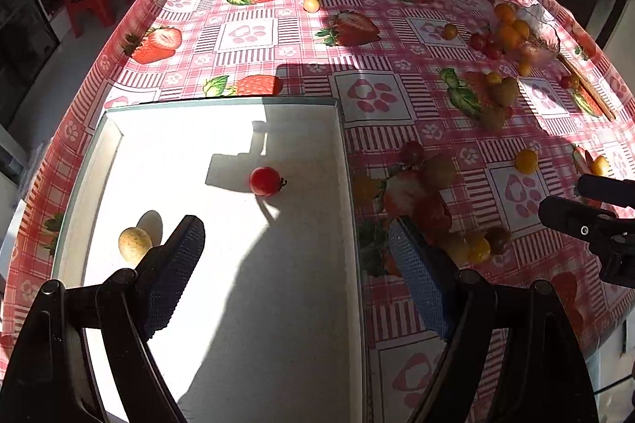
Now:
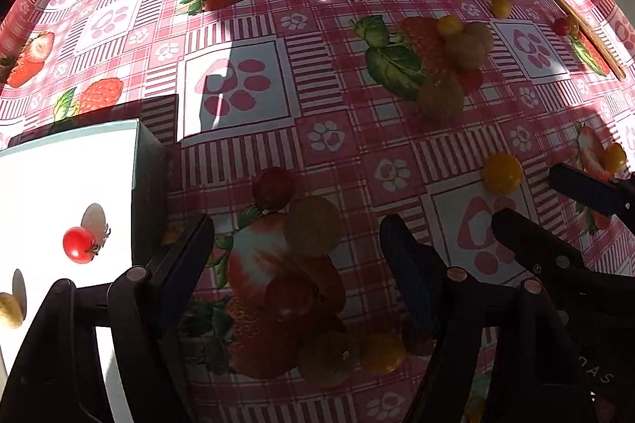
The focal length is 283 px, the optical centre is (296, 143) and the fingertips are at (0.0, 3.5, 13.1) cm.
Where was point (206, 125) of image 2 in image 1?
[360, 116]
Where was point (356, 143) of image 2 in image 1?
[449, 137]
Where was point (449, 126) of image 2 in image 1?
[495, 135]
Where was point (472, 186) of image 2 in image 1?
[509, 168]
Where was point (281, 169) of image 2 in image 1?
[417, 144]
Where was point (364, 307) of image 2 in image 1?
[462, 226]
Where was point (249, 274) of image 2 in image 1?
[397, 204]
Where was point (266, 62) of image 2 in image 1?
[391, 87]
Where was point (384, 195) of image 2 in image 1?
[465, 165]
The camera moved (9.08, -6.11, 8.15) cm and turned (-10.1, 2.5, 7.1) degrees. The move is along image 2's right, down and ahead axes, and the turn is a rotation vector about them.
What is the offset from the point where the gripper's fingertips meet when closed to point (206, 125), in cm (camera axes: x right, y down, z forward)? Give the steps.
In image 1: (360, 116)
Lens distortion: small
Corrected for the turn = (360, 116) rotated by (10.1, -2.5, -7.1) degrees = (342, 58)
Shift in x = 342 - 206 = 136 px
Pixels from centre = 342 - 296 = 46 px
Depth = (focal length × move right - pixels from centre × move ahead) / shift = (283 × 9.08 - 46 × 8.15) / 136 = (2569.64 - 374.9) / 136 = 2194.74 / 136 = 16.1 cm
Right of the camera ≈ -5.3 cm
Down from the camera ≈ -1.1 cm
Offset = (right, down, depth) - fingertips = (-5.3, -1.1, 16.1) - (0.0, 3.5, 13.1) = (-5.3, -4.6, 3.0) cm
Between the fingers? no
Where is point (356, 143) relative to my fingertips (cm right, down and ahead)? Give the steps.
In image 1: (449, 137)
Lens distortion: too large to triangulate
Estimated depth ≈ 14.6 cm
Right of the camera = (x - centre x) × depth / focal length = (356 - 296) × 14.6 / 283 = 3.1 cm
Down from the camera = (y - centre y) × depth / focal length = (143 - 143) × 14.6 / 283 = 0.0 cm
Offset = (right, down, depth) - fingertips = (3.1, 0.0, 14.6) - (0.0, 3.5, 13.1) = (3.1, -3.5, 1.5) cm
Between the fingers? no
